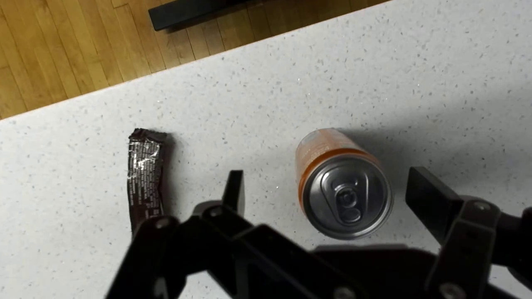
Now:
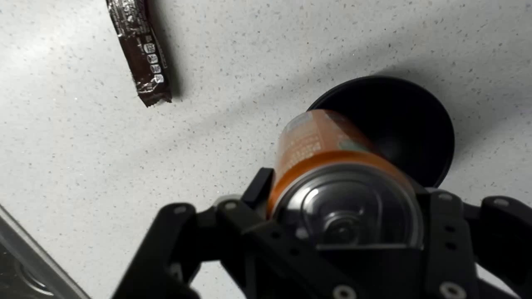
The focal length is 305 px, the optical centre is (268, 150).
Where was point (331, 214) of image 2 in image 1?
moved
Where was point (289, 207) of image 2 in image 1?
moved
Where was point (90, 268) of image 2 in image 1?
out of view
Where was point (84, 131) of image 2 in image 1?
[70, 267]
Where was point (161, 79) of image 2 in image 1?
hidden
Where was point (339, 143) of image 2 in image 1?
moved
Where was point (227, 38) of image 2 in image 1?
hidden
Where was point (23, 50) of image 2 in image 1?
[38, 190]
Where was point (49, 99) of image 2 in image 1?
[47, 234]
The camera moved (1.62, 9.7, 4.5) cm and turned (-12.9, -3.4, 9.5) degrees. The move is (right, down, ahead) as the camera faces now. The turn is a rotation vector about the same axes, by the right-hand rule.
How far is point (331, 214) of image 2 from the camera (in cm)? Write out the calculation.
Match in image 1: it moved, so can't triangulate
Depth by eye ≈ 11.1 cm
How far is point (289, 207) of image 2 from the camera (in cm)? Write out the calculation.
Match in image 1: it moved, so can't triangulate
Depth by eye ≈ 11.4 cm
